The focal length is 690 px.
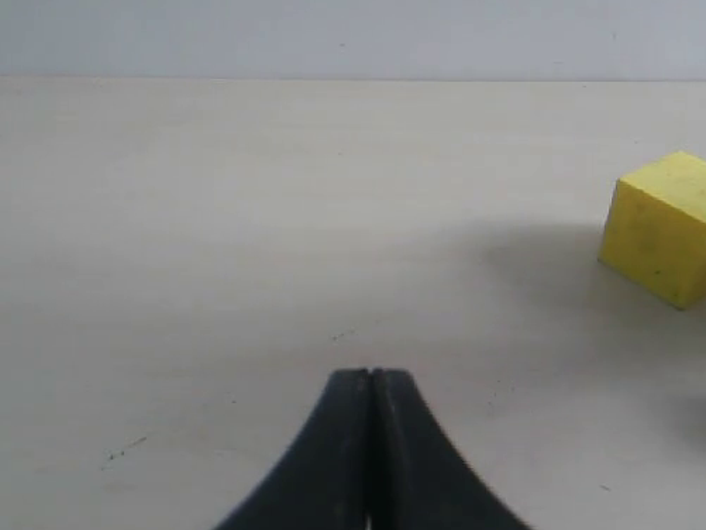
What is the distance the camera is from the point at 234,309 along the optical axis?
400 mm

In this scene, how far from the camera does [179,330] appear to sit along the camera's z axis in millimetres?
387

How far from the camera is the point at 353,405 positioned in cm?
10.1

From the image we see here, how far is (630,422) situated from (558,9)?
1.371 ft

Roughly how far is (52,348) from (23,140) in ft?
0.844

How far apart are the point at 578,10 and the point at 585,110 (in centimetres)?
9.4

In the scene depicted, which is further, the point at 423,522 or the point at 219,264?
the point at 219,264

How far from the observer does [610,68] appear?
64.8 cm

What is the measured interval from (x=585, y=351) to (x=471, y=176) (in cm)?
18.7

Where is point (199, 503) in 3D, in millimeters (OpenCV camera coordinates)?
(-65, 101, 302)

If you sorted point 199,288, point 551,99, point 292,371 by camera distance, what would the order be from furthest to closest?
point 551,99
point 199,288
point 292,371

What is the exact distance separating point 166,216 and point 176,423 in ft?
0.596

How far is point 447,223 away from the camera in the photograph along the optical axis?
466 millimetres

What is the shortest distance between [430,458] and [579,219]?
0.413 metres

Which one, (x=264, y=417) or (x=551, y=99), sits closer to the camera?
(x=264, y=417)

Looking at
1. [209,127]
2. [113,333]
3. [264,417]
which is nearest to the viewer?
[264,417]

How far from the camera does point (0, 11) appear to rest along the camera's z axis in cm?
63.0

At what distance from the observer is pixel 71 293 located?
0.412 metres

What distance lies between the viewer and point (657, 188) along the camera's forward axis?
387mm

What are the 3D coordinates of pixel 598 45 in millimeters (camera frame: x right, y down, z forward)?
(227, -203, 634)

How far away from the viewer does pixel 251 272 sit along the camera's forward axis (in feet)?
1.399

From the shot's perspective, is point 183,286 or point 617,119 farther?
point 617,119

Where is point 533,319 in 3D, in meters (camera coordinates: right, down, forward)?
(0.102, 0.031, 0.391)
